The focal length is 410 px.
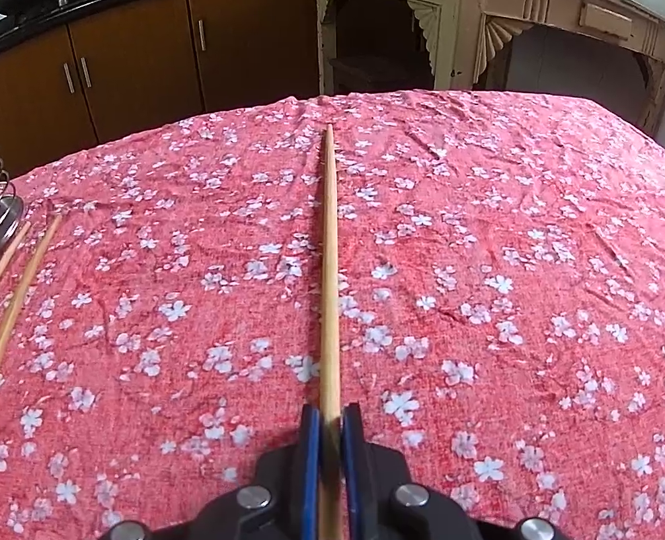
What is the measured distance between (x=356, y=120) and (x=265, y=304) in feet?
0.65

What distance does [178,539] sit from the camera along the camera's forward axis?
64 millimetres

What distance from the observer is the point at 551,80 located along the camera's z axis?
122.6 centimetres

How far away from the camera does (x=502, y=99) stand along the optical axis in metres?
0.38

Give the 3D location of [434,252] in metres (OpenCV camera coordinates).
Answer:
(0.048, -0.009, 0.189)

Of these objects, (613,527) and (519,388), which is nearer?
(613,527)

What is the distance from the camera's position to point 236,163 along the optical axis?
0.830 ft

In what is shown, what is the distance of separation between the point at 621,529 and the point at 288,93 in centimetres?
145.3

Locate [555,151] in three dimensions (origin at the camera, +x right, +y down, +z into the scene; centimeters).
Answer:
(18.5, -10.5, 29.4)

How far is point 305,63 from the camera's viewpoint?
1.27 m

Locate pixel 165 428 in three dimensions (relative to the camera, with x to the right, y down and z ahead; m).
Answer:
(-0.057, 0.053, 0.122)

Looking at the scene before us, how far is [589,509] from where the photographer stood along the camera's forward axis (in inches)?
3.84

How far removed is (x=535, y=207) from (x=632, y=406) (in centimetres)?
13.6

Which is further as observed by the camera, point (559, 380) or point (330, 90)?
point (330, 90)

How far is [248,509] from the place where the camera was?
6.9 cm

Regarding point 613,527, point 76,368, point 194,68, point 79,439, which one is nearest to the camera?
point 613,527

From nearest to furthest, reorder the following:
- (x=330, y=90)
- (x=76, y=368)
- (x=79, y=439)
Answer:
(x=79, y=439) < (x=76, y=368) < (x=330, y=90)

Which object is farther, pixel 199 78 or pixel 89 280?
pixel 199 78

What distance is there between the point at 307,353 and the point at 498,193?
0.530 ft

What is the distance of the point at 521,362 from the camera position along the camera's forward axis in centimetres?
14.2

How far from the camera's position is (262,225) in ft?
0.67

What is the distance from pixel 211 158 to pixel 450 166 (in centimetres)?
15.8

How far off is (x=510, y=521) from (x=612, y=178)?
0.29 meters
